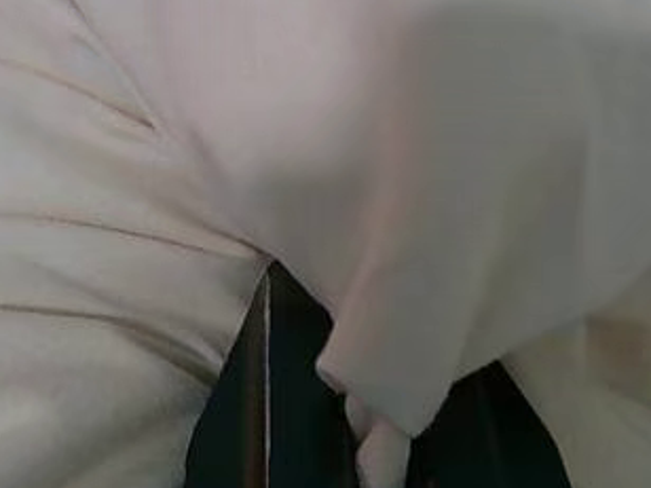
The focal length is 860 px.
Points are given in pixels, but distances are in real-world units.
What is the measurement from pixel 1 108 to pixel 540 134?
73 millimetres

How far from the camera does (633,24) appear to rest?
67mm

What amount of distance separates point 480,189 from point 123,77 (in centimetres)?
5.4

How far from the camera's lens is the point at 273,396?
0.069 m

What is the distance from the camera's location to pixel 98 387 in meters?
0.086

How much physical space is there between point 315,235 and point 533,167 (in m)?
0.019

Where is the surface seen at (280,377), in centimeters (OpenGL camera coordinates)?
(-0.4, -1.1, -7.1)

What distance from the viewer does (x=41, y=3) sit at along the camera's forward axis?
0.370 ft

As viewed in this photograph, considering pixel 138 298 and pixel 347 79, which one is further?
pixel 138 298

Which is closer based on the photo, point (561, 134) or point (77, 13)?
point (561, 134)

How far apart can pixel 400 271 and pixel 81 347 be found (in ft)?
0.128

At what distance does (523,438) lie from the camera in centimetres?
7.1

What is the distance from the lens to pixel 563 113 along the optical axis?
6.5 centimetres

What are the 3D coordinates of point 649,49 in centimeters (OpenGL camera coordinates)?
(2.6, 1.5, -6.8)

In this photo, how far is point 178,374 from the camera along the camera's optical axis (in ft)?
0.302

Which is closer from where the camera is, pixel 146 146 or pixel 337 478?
pixel 337 478

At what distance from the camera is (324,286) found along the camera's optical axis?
0.250ft

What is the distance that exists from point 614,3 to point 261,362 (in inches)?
1.58

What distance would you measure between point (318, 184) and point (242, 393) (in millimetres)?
18

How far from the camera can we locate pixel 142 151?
0.336 ft

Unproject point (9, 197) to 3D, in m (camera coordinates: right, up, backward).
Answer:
(-0.038, 0.006, -0.102)
